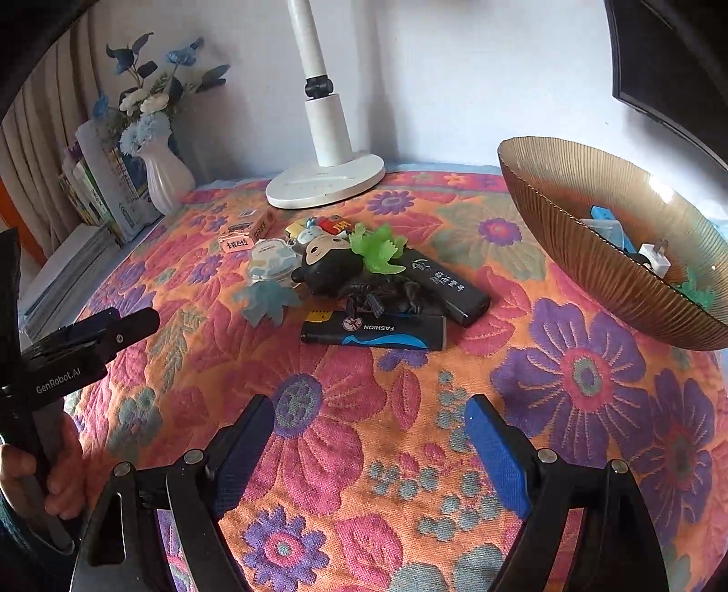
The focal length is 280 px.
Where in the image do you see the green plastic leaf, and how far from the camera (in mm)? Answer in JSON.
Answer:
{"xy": [378, 248], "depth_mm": 171}

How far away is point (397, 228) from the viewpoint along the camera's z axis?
0.235m

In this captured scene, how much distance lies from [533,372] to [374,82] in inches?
16.27

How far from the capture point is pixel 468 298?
15.7 cm

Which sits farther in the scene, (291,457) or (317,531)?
(291,457)

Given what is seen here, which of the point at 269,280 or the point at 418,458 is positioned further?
the point at 269,280

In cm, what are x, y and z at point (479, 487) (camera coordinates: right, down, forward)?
(4.9, 7.2, 10.0)

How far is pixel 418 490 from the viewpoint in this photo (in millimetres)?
105

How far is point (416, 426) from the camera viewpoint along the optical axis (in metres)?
0.125

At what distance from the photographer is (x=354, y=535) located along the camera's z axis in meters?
0.095

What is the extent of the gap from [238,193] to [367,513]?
1.387 ft

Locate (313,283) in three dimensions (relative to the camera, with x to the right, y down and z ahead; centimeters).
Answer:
(-3.4, -2.4, 17.2)

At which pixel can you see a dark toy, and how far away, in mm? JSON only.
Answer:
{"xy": [387, 292], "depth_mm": 149}

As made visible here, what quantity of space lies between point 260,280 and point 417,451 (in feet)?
0.502

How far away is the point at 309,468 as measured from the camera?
0.386 feet

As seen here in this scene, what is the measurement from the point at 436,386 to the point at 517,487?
7.8cm

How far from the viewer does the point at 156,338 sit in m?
0.192

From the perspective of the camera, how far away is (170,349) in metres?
0.182
